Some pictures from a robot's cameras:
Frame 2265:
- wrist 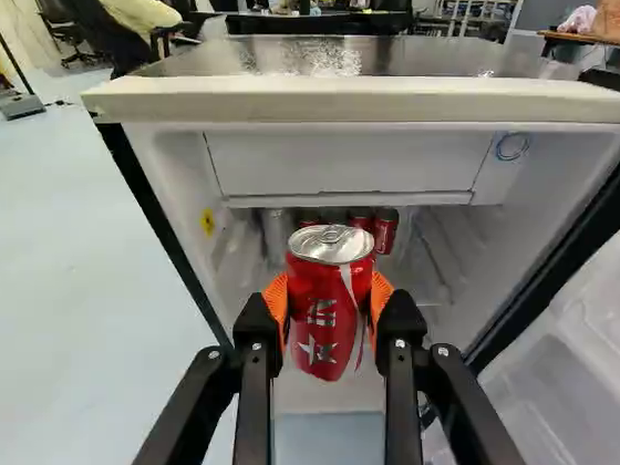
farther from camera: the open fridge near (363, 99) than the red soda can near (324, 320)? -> Yes.
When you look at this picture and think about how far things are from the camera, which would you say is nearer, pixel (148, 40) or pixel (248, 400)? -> pixel (248, 400)
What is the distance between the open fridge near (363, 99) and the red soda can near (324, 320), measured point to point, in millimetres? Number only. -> 157
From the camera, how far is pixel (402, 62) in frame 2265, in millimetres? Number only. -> 265
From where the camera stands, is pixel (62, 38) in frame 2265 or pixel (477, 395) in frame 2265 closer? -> pixel (477, 395) in frame 2265
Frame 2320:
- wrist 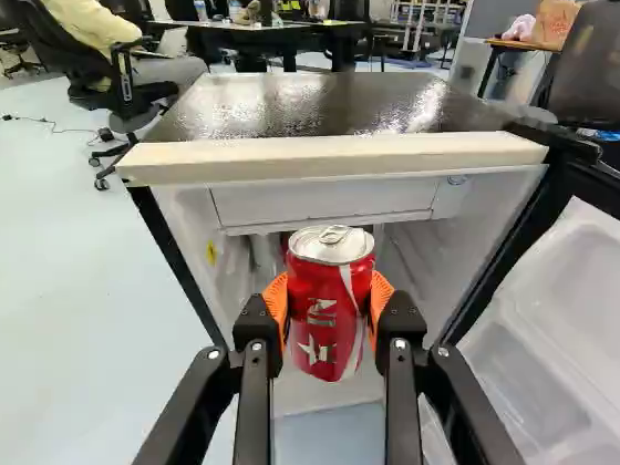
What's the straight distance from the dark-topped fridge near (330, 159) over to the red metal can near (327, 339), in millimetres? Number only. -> 163
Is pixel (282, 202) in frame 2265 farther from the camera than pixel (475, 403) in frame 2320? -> Yes.
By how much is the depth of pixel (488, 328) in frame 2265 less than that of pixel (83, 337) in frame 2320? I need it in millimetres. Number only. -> 602
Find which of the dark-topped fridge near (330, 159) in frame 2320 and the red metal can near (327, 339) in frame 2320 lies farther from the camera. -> dark-topped fridge
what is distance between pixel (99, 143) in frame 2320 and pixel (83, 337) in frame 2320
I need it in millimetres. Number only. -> 2036
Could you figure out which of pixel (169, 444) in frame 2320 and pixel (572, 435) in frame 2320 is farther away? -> pixel (572, 435) in frame 2320
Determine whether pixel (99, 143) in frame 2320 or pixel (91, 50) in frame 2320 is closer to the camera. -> pixel (91, 50) in frame 2320
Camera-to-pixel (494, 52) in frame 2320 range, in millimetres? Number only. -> 2341
